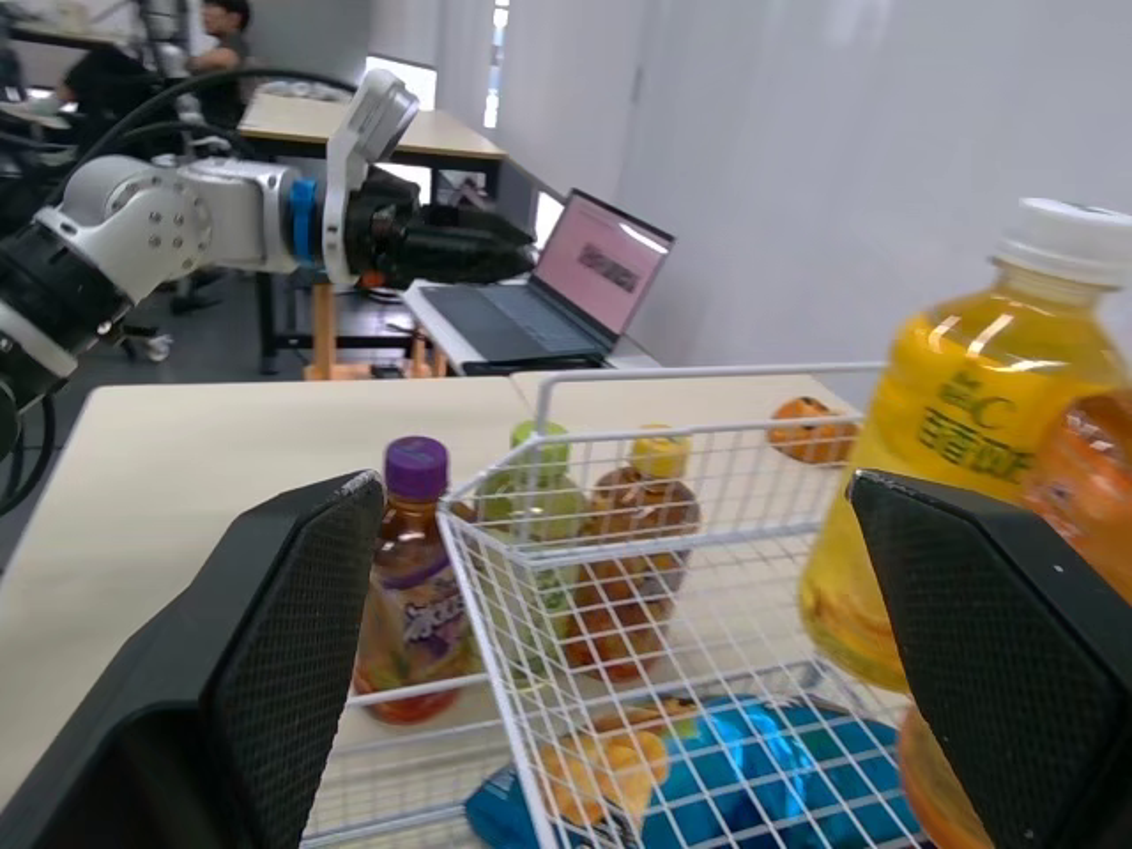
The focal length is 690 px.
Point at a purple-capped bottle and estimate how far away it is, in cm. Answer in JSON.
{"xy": [414, 641], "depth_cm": 32.8}
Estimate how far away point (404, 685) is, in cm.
34.3
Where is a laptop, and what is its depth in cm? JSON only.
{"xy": [572, 310], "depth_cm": 125.8}
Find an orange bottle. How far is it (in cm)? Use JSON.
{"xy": [642, 503], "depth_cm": 36.2}
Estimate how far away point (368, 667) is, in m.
0.35
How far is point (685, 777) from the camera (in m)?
0.24
